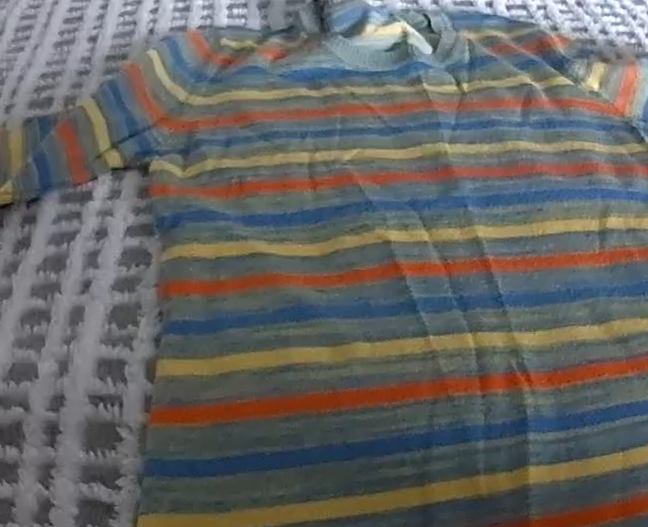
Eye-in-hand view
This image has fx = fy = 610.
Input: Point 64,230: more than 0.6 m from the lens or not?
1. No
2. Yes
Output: 1. No
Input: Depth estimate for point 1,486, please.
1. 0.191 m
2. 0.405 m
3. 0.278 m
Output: 3. 0.278 m
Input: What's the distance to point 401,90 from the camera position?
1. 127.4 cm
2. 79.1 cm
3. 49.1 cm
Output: 3. 49.1 cm
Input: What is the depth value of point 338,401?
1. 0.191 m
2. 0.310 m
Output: 2. 0.310 m
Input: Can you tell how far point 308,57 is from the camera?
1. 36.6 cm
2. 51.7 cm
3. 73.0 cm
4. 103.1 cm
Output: 2. 51.7 cm
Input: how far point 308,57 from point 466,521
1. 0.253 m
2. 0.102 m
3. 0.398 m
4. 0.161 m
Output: 3. 0.398 m
